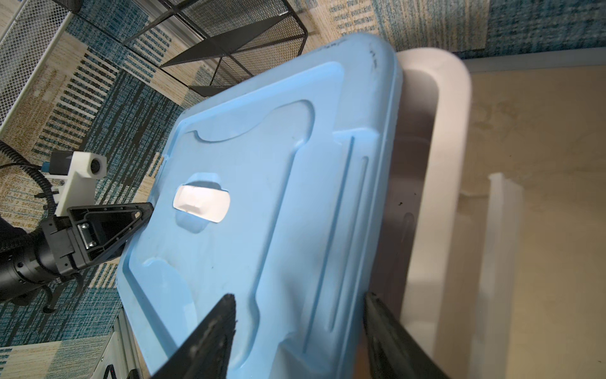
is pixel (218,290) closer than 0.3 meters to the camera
yes

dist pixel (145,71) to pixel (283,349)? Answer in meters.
approximately 0.698 meters

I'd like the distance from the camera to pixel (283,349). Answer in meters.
approximately 0.095 meters

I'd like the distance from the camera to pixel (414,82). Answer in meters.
approximately 0.125 meters

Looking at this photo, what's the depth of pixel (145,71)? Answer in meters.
approximately 0.554 meters

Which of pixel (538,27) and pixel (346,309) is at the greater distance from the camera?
pixel (538,27)

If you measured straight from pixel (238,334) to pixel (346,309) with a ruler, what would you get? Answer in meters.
approximately 0.063 meters

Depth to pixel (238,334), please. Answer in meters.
approximately 0.112 meters

